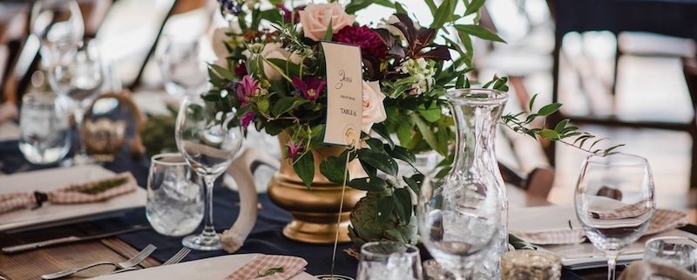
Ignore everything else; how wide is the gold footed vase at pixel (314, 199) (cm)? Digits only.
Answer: 13.4
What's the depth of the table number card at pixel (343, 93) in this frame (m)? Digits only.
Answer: 1.936
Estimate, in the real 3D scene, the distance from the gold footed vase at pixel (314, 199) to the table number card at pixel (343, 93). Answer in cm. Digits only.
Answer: 25.6
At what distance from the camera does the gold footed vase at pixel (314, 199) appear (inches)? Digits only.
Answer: 84.6
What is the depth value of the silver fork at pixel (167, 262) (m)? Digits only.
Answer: 2.097
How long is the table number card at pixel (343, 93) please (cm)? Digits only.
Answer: 12.3
